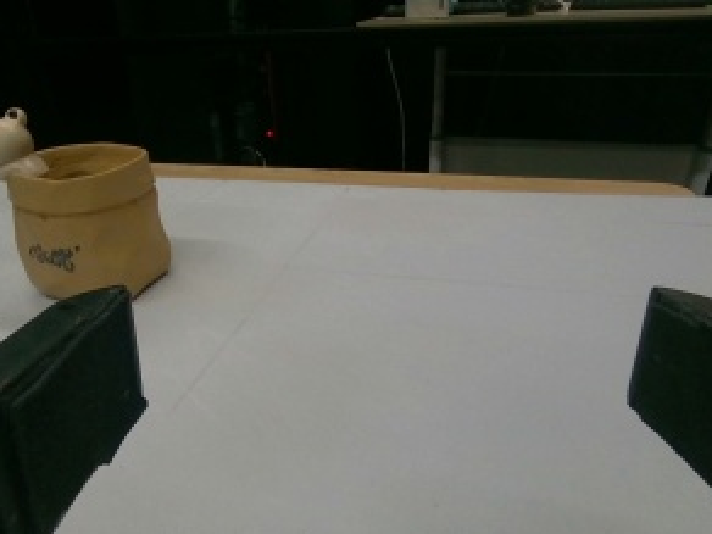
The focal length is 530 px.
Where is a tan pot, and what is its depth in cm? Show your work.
Position in the image: (91, 240)
Opposite edges: (15, 234), (157, 212)
Span in pixels = √((157 − 15)² + (234 − 212)²) = 144 px
Actual span ≈ 7.8 cm
Depth = focal length × actual span / span in pixels = 530 × 7.8 / 144 = 28.7 cm
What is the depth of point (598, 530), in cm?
16.9
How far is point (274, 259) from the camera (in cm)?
34.7
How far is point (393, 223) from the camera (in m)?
0.39
